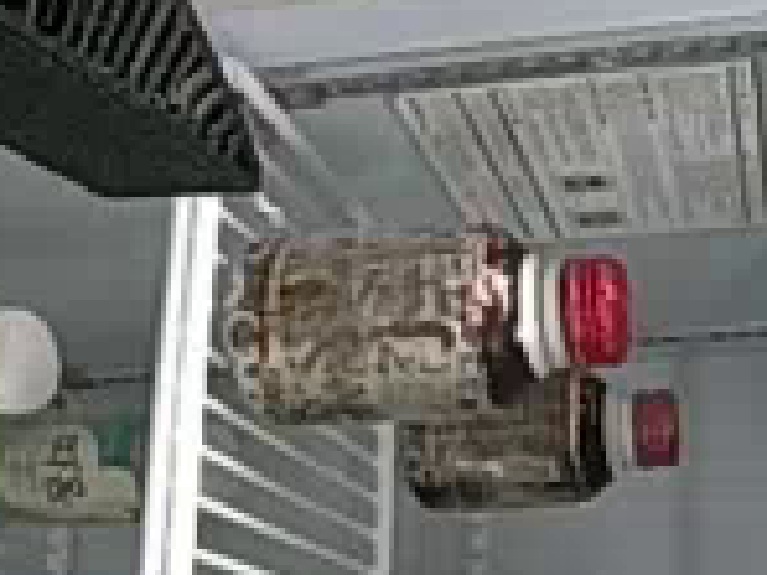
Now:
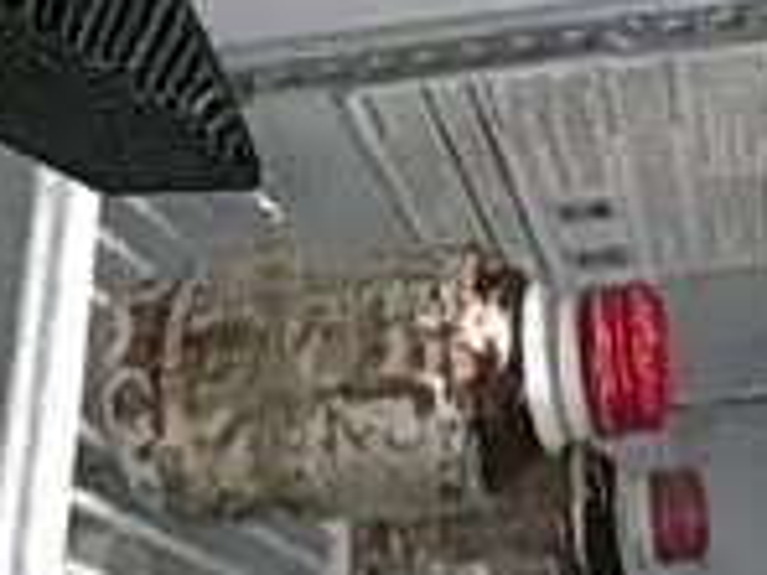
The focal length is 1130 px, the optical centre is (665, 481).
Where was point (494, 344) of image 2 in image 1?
[498, 299]
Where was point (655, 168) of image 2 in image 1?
[639, 153]
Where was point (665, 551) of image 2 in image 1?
[644, 456]
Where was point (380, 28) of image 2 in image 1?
[417, 52]
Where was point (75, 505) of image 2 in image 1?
[206, 407]
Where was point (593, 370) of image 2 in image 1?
[568, 319]
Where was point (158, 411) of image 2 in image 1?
[263, 342]
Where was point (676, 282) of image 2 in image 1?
[656, 241]
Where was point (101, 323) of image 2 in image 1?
[223, 278]
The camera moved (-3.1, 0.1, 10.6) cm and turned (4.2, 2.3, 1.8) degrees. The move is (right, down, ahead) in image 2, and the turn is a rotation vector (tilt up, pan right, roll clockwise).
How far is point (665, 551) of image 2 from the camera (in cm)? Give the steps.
In image 1: (644, 456)
Lens distortion: small
With the camera's turn undone = (644, 456) rotated by (-4.2, -2.3, -1.8) degrees = (599, 540)
Disparity in x = 599 − 665 = -66 px
Pixels from centre = 599 − 665 = -66 px
Depth = (focal length × move right − pixels from centre × move ahead) ÷ disparity = (1130 × (-3.1) − (-66) × 10.6) ÷ (-66) = (-3503 − (-699.6)) ÷ (-66) = -2803.4 ÷ (-66) = 42.5 cm
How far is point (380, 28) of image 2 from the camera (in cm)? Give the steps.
In image 1: (417, 52)
Lens distortion: small
With the camera's turn undone = (417, 52) rotated by (-4.2, -2.3, -1.8) degrees = (364, 149)
Disparity in y = 149 − 28 = 121 px
Pixels from centre = 149 − 481 = -332 px
Depth = (focal length × move down − pixels from centre × move ahead) ÷ disparity = (1130 × 0.1 − (-332) × 10.6) ÷ 121 = (113 − (-3519.2)) ÷ 121 = 3632.2 ÷ 121 = 30.0 cm
